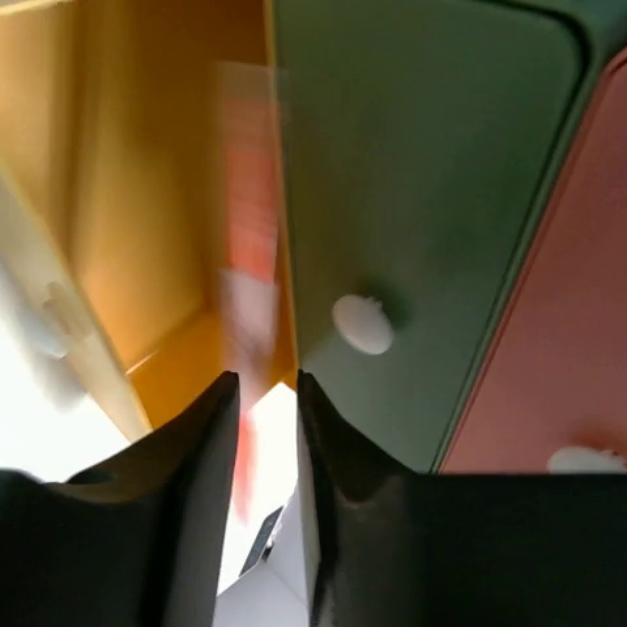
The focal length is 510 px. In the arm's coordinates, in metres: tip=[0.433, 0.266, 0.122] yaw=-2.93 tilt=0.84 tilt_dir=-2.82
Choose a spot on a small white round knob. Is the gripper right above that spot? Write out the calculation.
Small white round knob: pixel (361, 320)
Where the gripper would land: (79, 237)
Error right in the picture ≈ 0.034 m
Error up in the picture ≈ 0.005 m (measured in the arm's xy plane; from this camera angle, the point appears below the landing spot)
Picture right, in the arm's axes = (cos(yaw), sin(yaw)) = (cos(-2.93), sin(-2.93)) = (-0.978, -0.210)
Picture up, in the arm's axes = (-sin(yaw), cos(yaw)) = (0.210, -0.978)
Move = error right · picture right + error up · picture up = 0.034 · (-0.978, -0.210) + 0.005 · (0.210, -0.978) = (-0.032, -0.012) m
New position = tip + move = (0.433, 0.266) + (-0.032, -0.012) = (0.401, 0.254) m
Length of the move = √((-0.032)² + (-0.012)²) = 0.034 m
Lined up (within 0.02 m)? 0.034 ≥ 0.02, so no
